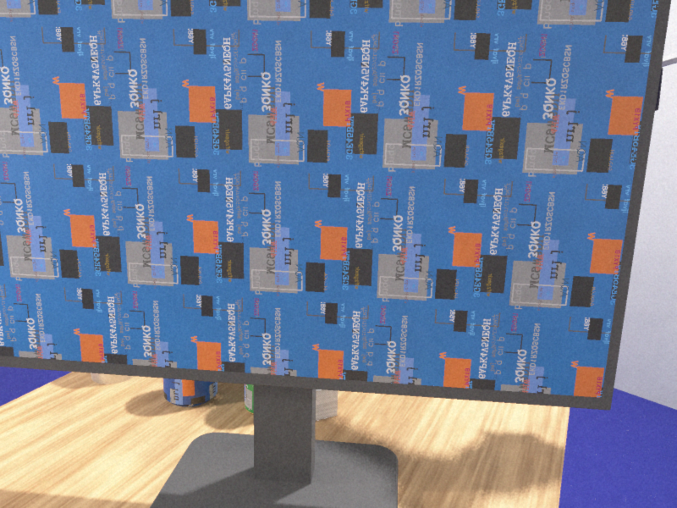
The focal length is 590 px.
the spot at pixel (225, 472) distance from lens (cm): 57.8
the spot at pixel (368, 370) distance from lens (cm): 52.0
the spot at pixel (85, 378) distance from lens (cm): 78.8
the spot at pixel (548, 302) distance from lens (cm): 48.9
